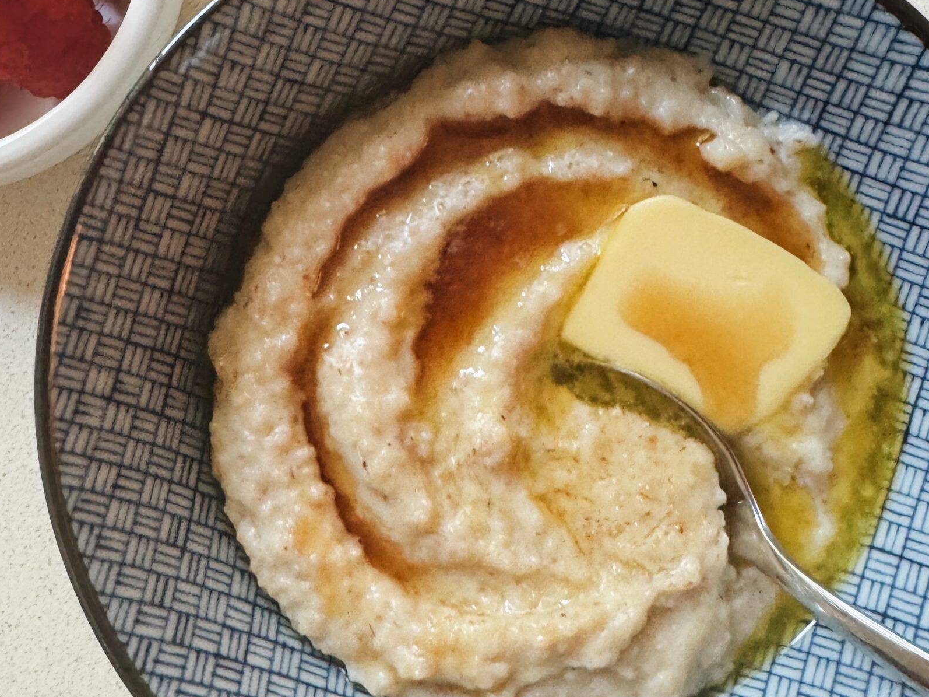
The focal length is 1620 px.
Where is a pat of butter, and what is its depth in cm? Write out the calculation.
Location: (706, 309)
Opposite edges: (593, 270), (826, 354)
Size in the image = sqrt((826 - 593)**2 + (354 - 270)**2) = 248 px
True size ~ 3.6 cm
Distance = focal length * true size / size in the image = 1620 * 3.6 / 248 = 23.5 cm
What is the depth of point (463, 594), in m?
0.239
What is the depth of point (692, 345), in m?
0.242
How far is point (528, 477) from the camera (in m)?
0.241
